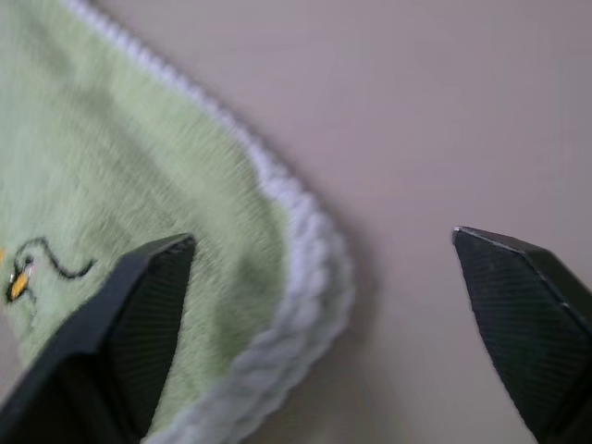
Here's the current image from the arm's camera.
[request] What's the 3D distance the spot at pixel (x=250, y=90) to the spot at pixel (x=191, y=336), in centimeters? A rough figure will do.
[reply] 11 centimeters
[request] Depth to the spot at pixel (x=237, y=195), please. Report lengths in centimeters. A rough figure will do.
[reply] 12 centimeters
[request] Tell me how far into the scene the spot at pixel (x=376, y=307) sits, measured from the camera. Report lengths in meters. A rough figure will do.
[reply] 0.12 meters
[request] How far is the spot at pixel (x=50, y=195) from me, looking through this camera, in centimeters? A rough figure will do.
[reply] 14 centimeters
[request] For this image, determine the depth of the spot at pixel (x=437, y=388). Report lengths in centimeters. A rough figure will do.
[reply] 10 centimeters
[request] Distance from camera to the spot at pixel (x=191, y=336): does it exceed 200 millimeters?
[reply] Nope
